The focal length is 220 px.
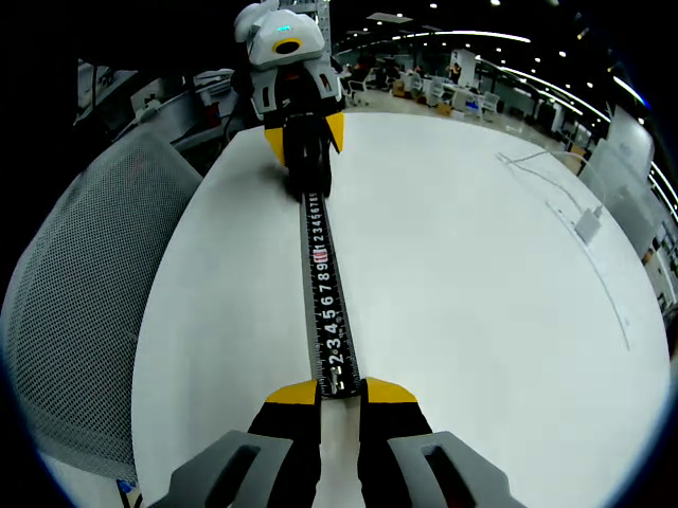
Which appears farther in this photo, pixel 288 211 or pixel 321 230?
pixel 288 211

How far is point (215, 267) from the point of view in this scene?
7.24 inches

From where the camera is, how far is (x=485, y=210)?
21.2 cm

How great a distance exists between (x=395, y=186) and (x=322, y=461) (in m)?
0.260

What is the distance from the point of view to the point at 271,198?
0.795ft

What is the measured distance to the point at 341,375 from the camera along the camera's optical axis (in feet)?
0.385

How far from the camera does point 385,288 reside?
0.161 metres

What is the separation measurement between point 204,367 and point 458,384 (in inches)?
6.84

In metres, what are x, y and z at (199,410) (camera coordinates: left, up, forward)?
(0.097, -0.097, 0.110)

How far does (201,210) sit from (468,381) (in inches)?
13.08

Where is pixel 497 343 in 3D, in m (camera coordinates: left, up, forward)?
(-0.114, -0.053, 0.128)

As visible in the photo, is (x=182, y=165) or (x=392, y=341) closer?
(x=392, y=341)

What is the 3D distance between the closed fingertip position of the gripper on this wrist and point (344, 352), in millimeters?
13

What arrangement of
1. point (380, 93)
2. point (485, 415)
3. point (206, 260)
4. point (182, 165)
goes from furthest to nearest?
point (380, 93)
point (182, 165)
point (206, 260)
point (485, 415)

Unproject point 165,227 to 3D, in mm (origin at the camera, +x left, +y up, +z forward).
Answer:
(252, 62, 246)

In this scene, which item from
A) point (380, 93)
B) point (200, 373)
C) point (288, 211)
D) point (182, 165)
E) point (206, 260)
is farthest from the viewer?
point (380, 93)

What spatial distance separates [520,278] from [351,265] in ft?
0.521

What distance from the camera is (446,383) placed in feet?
0.386

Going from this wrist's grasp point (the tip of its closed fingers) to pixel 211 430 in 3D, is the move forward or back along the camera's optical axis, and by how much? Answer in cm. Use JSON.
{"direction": "back", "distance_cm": 2.3}

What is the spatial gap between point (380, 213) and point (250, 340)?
16.0cm

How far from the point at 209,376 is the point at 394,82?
5.438 metres

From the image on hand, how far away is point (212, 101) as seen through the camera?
2.655ft

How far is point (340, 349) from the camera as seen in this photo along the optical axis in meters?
0.128

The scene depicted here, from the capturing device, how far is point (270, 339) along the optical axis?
143 millimetres

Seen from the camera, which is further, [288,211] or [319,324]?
[288,211]

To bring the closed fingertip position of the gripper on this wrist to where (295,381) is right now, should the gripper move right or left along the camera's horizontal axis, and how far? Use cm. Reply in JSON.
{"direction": "left", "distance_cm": 3.3}

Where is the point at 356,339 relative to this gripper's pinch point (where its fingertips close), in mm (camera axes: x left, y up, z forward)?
(-6, 17, 15)
